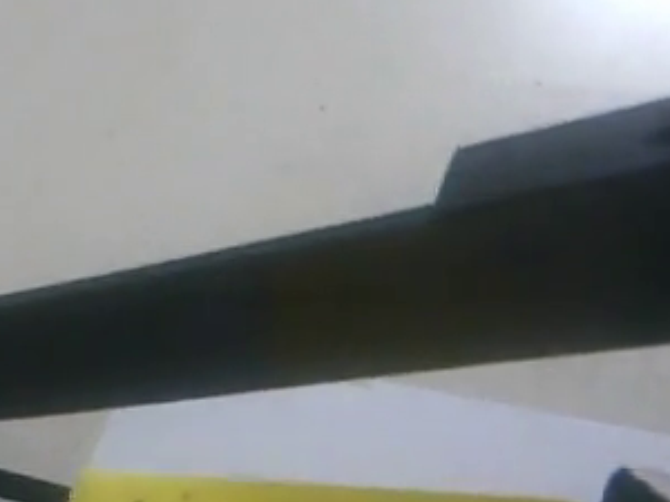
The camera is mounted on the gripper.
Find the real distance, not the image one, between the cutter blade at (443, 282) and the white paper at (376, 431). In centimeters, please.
approx 12.3cm

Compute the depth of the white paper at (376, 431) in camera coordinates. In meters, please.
Roughly 0.260m.

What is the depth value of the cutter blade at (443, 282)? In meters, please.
Around 0.143m.

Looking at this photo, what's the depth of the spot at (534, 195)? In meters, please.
Around 0.133m.

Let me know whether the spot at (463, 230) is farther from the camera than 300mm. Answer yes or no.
no

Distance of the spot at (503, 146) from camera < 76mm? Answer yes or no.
no

